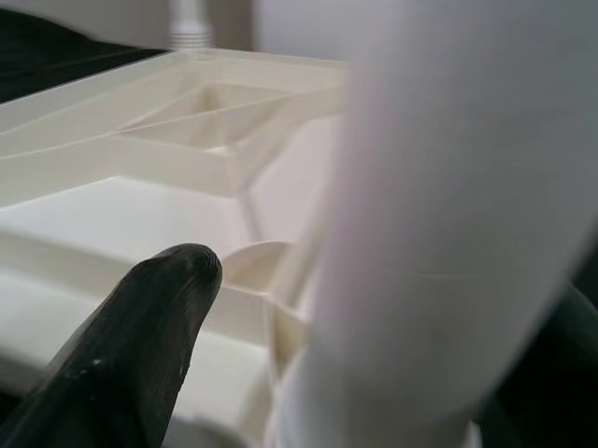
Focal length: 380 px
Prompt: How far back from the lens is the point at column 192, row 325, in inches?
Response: roughly 3.0 inches

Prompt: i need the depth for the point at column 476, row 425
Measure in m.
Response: roughly 0.066 meters

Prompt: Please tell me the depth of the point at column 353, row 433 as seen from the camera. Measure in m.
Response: roughly 0.067 meters

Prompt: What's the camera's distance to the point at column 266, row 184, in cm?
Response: roughly 27.1 centimeters

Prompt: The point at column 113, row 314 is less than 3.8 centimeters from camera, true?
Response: nope

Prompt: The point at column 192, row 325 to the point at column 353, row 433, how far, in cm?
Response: roughly 3.7 centimeters

